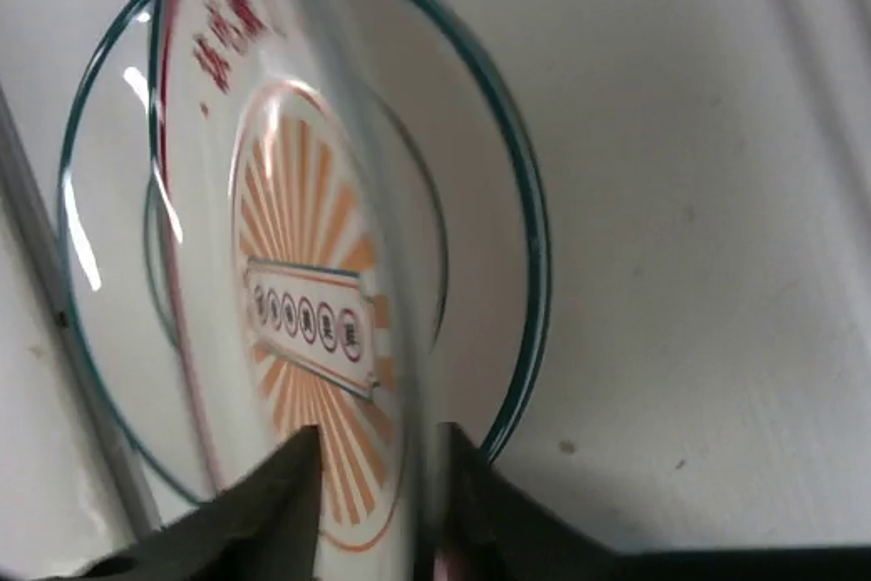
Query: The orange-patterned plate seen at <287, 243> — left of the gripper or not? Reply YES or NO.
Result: YES
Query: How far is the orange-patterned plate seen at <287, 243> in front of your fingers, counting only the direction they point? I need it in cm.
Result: About 5.4 centimetres, forward only.
